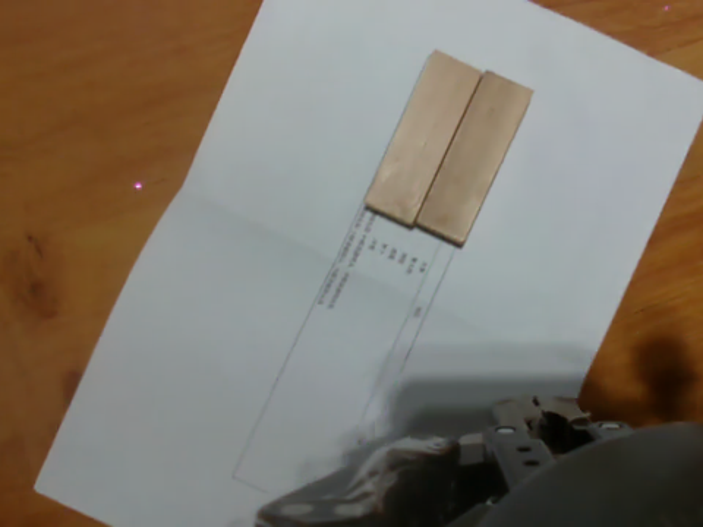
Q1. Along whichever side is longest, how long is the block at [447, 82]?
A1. About 7.6 centimetres.

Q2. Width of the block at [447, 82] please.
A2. About 2.5 centimetres, judging by the image.

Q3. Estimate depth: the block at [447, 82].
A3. Close to 30.0 centimetres.

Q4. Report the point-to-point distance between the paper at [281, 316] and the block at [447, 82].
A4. Estimated: 13.3 centimetres.

